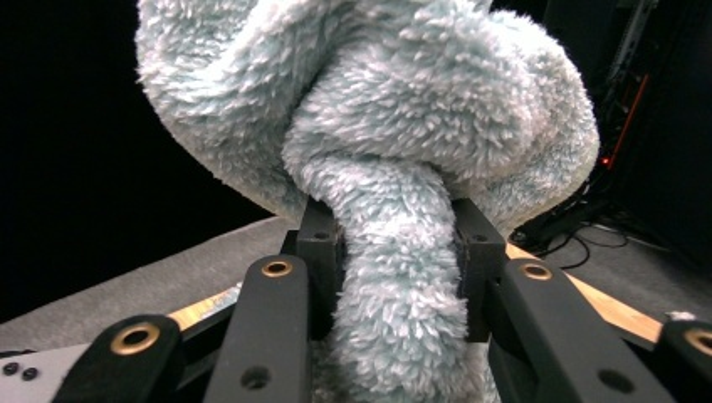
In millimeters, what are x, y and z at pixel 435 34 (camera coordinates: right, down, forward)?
(16, -33, 72)

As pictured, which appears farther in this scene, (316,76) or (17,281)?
(17,281)

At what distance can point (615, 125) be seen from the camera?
159.3 cm

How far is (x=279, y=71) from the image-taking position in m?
0.08

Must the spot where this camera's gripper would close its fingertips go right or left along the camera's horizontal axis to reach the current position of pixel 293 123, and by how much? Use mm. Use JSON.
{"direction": "left", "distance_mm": 23}

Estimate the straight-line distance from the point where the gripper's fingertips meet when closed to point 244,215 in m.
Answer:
1.23

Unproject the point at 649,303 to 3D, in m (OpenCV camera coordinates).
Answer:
(1.065, 0.370, 1.313)

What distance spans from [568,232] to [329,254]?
190.7 cm

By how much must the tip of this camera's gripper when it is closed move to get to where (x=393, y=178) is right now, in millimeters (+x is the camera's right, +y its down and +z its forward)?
(0, -12, -31)

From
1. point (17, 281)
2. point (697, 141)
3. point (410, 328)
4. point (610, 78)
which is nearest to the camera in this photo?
point (410, 328)

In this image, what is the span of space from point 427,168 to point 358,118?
0.02 metres

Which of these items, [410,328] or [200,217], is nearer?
[410,328]

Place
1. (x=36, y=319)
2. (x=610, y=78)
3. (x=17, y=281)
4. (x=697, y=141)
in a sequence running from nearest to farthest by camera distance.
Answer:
(x=17, y=281)
(x=36, y=319)
(x=697, y=141)
(x=610, y=78)

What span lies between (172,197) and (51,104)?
1.220ft

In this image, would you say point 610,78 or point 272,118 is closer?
point 272,118

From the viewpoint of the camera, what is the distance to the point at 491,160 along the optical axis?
0.08 metres

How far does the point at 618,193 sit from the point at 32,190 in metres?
2.21

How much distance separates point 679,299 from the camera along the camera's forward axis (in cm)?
132.7

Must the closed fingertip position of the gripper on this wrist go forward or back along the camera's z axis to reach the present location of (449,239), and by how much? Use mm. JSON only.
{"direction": "back", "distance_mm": 31}

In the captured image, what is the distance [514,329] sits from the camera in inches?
2.63

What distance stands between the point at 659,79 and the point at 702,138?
0.31 m

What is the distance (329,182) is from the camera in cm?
8.4

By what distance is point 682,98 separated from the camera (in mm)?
1363

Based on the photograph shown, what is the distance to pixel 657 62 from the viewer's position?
143.2 centimetres

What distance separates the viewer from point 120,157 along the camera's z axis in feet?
3.25

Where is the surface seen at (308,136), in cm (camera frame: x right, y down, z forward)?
(-1.1, -1.4, 8.2)

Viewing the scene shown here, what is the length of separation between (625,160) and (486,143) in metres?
1.97
